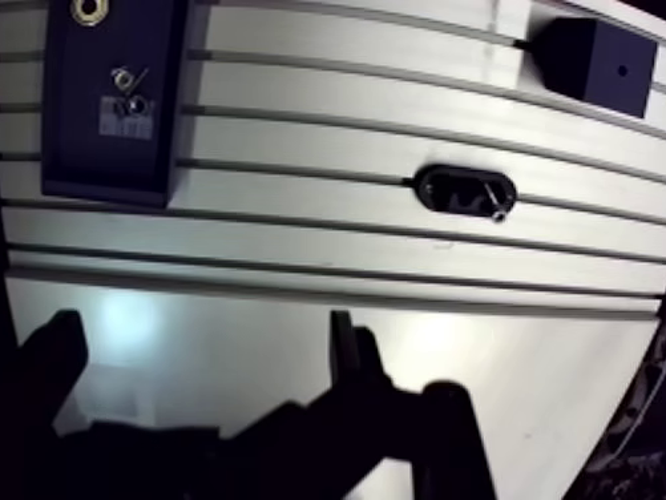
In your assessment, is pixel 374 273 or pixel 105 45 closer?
pixel 105 45

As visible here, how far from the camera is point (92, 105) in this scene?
408mm

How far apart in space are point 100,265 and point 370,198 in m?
0.280

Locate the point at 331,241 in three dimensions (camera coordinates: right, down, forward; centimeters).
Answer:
(-0.1, -0.8, 49.6)

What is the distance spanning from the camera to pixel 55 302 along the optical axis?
0.480 meters

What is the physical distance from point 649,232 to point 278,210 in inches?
17.12

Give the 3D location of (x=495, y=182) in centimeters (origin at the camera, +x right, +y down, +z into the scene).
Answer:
(15.7, -6.5, 47.4)

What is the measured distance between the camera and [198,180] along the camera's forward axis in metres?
0.457

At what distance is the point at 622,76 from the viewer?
37.6 centimetres

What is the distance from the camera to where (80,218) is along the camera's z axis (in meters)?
0.460

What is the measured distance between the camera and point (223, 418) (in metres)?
0.567

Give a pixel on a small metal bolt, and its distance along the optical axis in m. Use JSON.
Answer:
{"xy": [497, 209], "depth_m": 0.460}

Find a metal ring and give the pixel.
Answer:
[91, 12]

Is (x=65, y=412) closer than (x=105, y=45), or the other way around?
(x=105, y=45)

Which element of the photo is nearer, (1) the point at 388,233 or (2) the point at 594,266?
(1) the point at 388,233

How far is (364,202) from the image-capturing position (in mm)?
482

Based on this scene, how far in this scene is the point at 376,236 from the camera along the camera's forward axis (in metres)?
0.498

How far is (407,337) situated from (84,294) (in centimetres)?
34.4

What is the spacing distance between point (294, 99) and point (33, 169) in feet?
0.866
